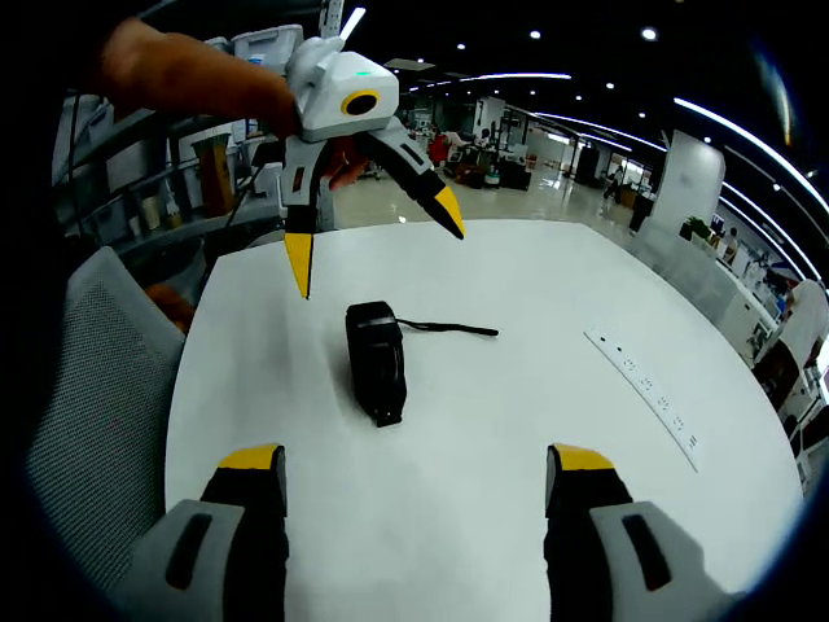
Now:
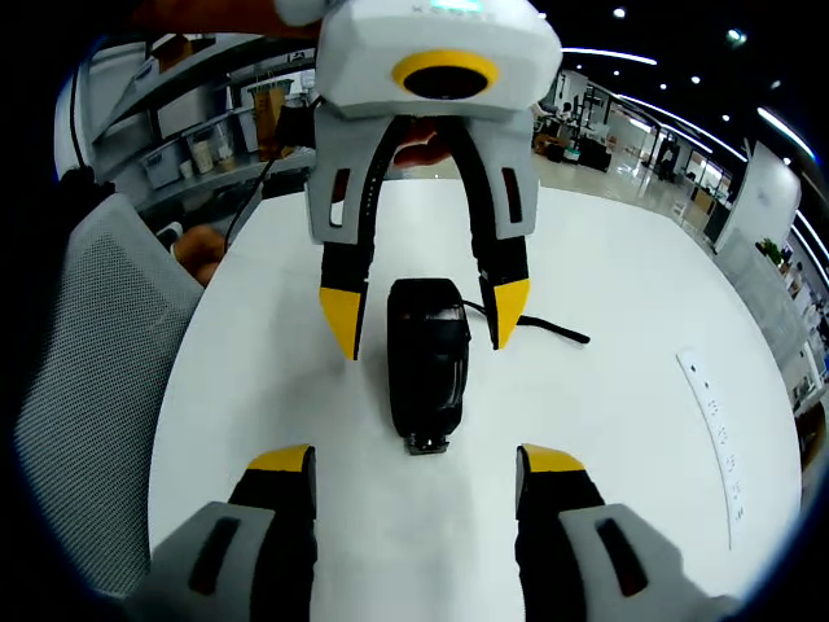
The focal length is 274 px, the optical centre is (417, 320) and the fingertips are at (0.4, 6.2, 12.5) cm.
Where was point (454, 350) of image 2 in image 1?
[392, 340]
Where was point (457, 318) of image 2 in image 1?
[392, 321]
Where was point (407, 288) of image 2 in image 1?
[357, 309]
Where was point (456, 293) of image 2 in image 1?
[390, 310]
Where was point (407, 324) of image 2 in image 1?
[360, 330]
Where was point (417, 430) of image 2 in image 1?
[378, 409]
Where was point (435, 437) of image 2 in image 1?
[393, 410]
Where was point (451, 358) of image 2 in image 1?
[390, 345]
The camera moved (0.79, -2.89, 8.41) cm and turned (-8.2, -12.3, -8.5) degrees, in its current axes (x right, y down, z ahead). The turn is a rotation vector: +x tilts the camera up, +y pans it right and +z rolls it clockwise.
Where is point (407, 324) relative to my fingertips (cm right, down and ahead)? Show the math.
In image 1: (360, 330)
Lens distortion: small
Without the rotation = (360, 330) rotated by (8.2, 12.3, 8.5) degrees = (421, 287)
Parallax in y = 287 − 324 = -37 px
Pixels from centre = 287 − 320 = -33 px
Depth = (focal length × move down − pixels from centre × move ahead) ÷ parallax = (274 × (-2.89) − (-33) × 8.41) ÷ (-37) = (-791.86 − (-277.53)) ÷ (-37) = -514.33 ÷ (-37) = 13.9 cm
Right of the camera = (x − centre x) × depth ÷ focal length = (407 − 417) × 13.9 ÷ 274 = -0.5 cm
Down from the camera = (y − centre y) × depth ÷ focal length = (324 − 320) × 13.9 ÷ 274 = 0.2 cm
From the fingertips = (right, down, depth) − fingertips = (-0.5, 0.2, 13.9) − (0.4, 6.2, 12.5) = (-0.9, -6.0, 1.4) cm
Between the fingers? no
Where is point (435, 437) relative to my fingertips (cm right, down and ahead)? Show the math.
In image 1: (393, 410)
Lens distortion: small
Without the rotation = (393, 410) rotated by (8.2, 12.3, 8.5) degrees = (442, 368)
Parallax in y = 368 − 437 = -69 px
Pixels from centre = 368 − 320 = 48 px
Depth = (focal length × move down − pixels from centre × move ahead) ÷ parallax = (274 × (-2.89) − 48 × 8.41) ÷ (-69) = (-791.86 − 403.68) ÷ (-69) = -1195.54 ÷ (-69) = 17.3 cm
Right of the camera ≈ 1.3 cm
Down from the camera ≈ 8.0 cm
From the fingertips = (right, down, depth) − fingertips = (1.3, 8.0, 17.3) − (0.4, 6.2, 12.5) = (0.9, 1.8, 4.8) cm
Between the fingers? no
